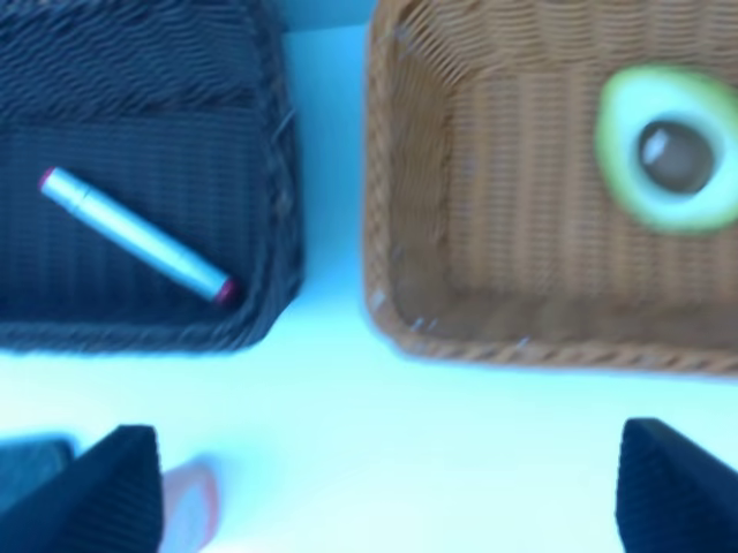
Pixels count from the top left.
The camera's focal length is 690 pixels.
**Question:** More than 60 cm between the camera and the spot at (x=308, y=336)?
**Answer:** no

